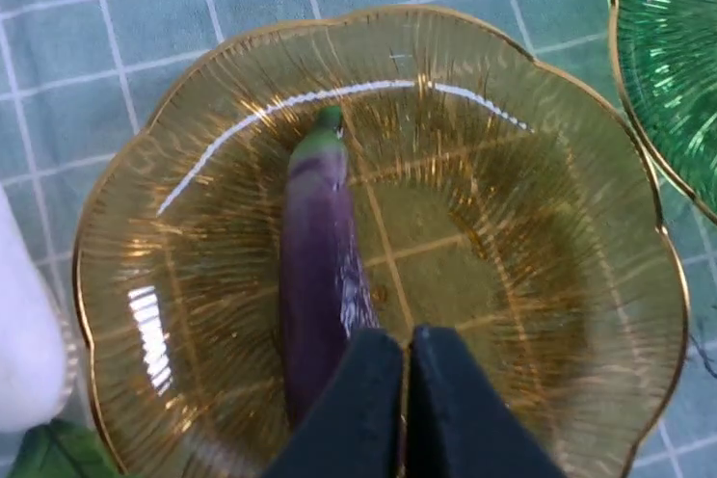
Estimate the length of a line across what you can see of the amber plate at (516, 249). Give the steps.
True size ≈ 24.7 cm
Edge pixels: (74, 262), (674, 251)
Size in pixels = √((674 - 74)² + (262 - 251)²) = 600 px
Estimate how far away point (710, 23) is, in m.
0.432
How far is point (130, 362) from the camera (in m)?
0.357
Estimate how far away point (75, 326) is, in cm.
37.4
